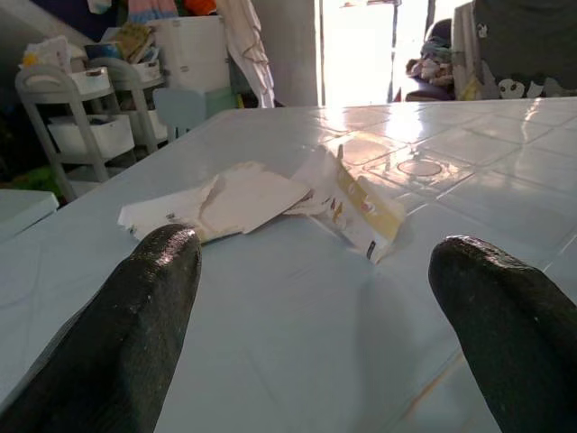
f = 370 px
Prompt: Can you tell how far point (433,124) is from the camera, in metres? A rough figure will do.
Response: About 0.60 metres

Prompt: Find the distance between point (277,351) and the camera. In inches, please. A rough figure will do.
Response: About 8 inches

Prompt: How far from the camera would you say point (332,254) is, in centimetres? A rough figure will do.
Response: About 28 centimetres

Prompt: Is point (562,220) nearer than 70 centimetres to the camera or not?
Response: Yes

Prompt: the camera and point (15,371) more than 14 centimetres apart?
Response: Yes

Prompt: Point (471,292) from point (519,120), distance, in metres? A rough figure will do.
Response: About 0.63 metres

